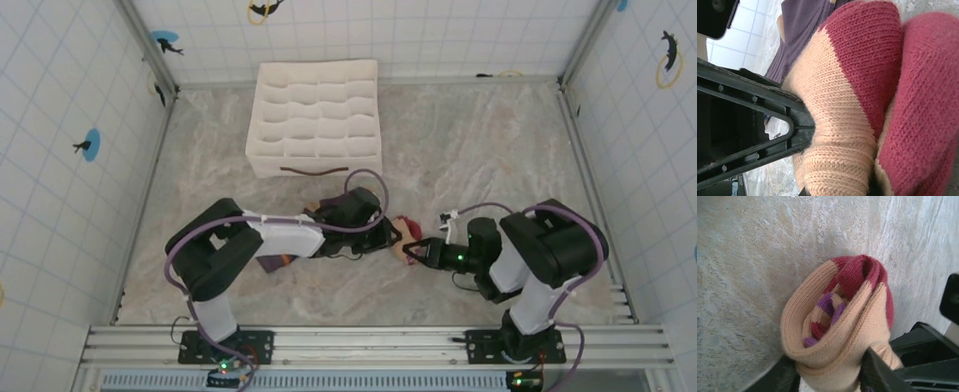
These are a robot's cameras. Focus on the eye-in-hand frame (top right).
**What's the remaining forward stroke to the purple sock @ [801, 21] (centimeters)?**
17.2

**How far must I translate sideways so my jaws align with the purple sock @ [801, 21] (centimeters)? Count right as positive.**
-3.8

